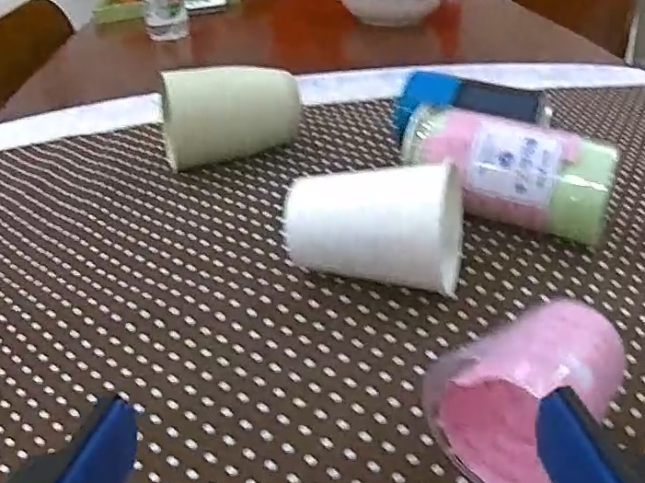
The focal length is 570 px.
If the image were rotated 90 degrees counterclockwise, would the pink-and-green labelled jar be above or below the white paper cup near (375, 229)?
above
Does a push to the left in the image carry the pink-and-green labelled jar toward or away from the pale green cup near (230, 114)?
toward
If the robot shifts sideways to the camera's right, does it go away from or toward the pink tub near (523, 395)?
toward
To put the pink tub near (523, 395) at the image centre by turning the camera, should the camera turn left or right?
right
